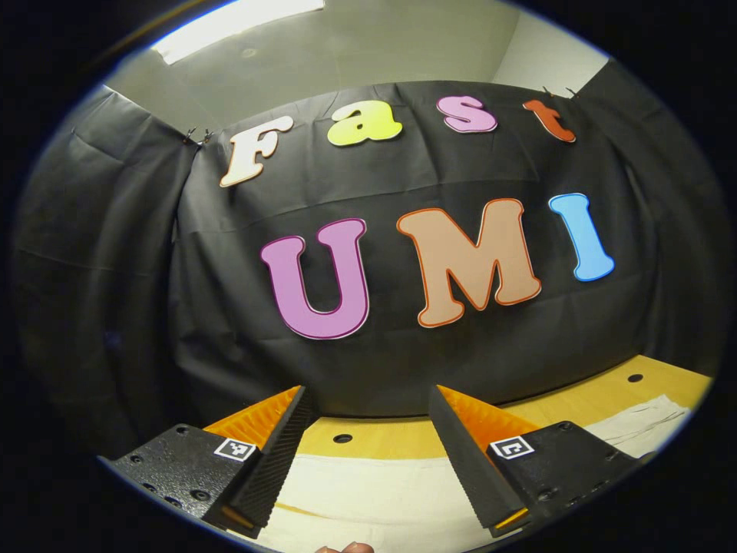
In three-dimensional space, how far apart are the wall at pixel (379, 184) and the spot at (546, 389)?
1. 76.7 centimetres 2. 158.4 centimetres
1
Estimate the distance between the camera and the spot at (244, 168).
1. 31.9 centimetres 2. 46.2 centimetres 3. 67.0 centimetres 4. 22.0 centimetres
3
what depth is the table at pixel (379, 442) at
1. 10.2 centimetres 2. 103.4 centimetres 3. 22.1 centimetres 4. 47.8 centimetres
4
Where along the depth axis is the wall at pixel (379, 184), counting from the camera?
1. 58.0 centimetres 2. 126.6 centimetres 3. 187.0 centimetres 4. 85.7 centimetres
1
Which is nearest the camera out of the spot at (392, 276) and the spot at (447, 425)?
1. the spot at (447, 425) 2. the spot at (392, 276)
1
